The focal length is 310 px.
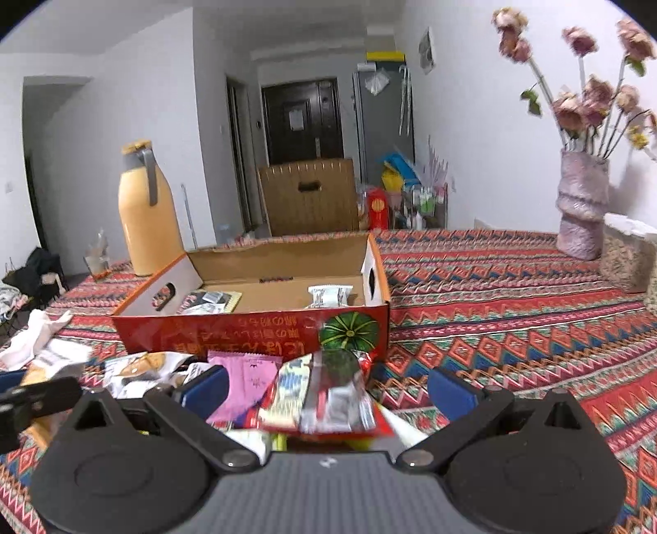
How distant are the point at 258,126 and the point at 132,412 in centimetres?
478.2

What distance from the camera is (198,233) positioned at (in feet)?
9.03

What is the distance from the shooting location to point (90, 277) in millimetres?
674

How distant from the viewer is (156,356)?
27.4cm

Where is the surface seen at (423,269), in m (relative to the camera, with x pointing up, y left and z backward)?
(0.047, -0.159, -0.505)

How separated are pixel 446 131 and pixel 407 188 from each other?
0.54 meters

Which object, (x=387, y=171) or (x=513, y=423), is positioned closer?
(x=513, y=423)

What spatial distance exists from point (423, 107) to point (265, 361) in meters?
2.60

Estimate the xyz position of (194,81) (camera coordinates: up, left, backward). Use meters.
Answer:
(1.945, 1.221, -2.048)

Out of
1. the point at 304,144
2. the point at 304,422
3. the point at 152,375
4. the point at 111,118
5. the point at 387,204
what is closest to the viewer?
the point at 304,422

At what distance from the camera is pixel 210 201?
2.67m

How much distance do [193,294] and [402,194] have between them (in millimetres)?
1974

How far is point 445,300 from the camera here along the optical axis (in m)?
0.40

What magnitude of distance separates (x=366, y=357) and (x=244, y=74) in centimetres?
442.8

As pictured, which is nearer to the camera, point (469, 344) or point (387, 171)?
point (469, 344)

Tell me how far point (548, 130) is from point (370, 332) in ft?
3.12

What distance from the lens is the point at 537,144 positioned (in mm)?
766

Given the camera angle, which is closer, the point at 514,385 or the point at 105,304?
the point at 514,385

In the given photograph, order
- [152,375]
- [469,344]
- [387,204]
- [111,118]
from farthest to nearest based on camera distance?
[111,118] → [387,204] → [469,344] → [152,375]

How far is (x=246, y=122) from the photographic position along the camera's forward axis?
3.50 meters

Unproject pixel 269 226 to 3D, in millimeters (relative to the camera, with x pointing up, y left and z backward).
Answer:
(278, 241, -1178)

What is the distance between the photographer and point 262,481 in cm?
4.8

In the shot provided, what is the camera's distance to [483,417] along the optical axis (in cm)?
6.9
